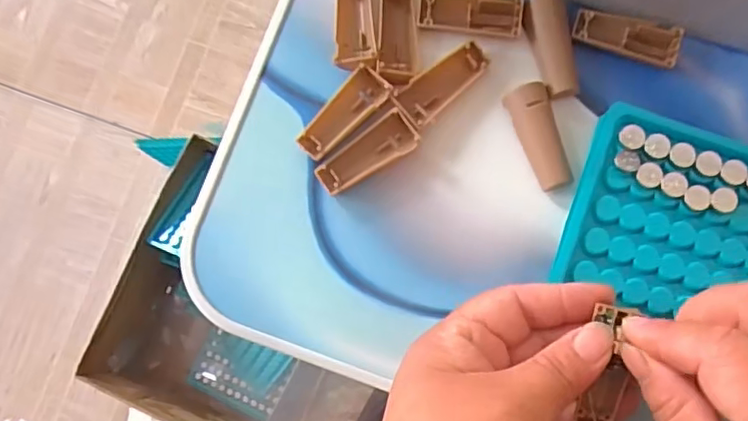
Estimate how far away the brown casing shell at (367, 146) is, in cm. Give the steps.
Edge pixels: (325, 189), (412, 123)
Actual size ~ 5.2 cm
Size in the image = sqrt((412 - 325)**2 + (189 - 123)**2) = 109 px
Focal length ~ 600 px
Depth = focal length * actual size / size in the image = 600 * 5.2 / 109 = 28.6 cm
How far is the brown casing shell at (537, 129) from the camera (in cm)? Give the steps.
Edge pixels: (521, 84), (564, 186)
Actual size ~ 5.2 cm
Size in the image = sqrt((564 - 521)**2 + (186 - 84)**2) = 111 px
Depth = focal length * actual size / size in the image = 600 * 5.2 / 111 = 28.1 cm
